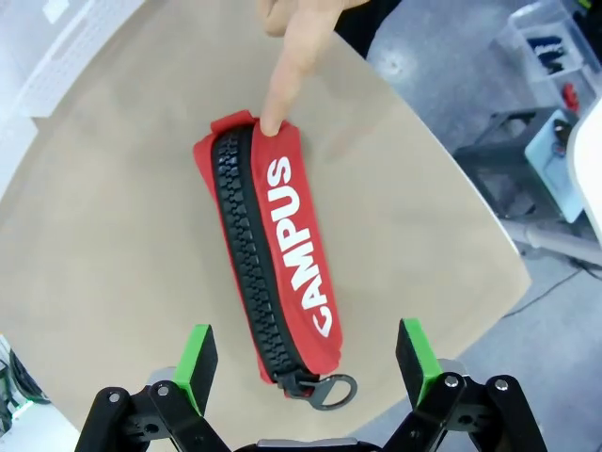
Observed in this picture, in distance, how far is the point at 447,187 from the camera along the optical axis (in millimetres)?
290

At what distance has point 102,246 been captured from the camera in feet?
1.060

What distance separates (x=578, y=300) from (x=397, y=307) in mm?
1460

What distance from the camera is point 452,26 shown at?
1081mm

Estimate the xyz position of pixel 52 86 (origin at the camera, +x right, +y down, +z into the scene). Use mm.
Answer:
(-265, -155, 270)

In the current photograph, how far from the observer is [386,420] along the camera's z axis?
1.218m

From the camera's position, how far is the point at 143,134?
304 millimetres

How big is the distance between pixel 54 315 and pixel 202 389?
366 millimetres

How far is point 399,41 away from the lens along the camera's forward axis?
1.112 meters

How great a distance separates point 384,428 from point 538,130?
122.5 cm

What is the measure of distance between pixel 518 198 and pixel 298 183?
1.186 m

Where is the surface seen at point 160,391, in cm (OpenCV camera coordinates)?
(-4.3, 4.8, 9.0)

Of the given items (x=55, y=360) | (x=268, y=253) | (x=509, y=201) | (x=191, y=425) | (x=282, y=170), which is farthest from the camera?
(x=509, y=201)

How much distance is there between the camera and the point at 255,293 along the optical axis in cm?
21.3

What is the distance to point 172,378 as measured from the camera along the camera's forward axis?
9.9 centimetres

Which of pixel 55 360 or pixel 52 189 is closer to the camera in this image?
pixel 52 189

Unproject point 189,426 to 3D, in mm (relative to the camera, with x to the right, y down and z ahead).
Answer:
(-30, 51, 77)

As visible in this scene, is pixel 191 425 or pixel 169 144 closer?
pixel 191 425

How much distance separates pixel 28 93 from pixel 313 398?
1.283 ft

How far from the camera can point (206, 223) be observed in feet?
1.020

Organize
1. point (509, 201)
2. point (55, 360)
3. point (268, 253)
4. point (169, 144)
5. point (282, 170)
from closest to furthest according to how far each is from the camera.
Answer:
point (268, 253)
point (282, 170)
point (169, 144)
point (55, 360)
point (509, 201)

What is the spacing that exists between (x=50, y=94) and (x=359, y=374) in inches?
17.47
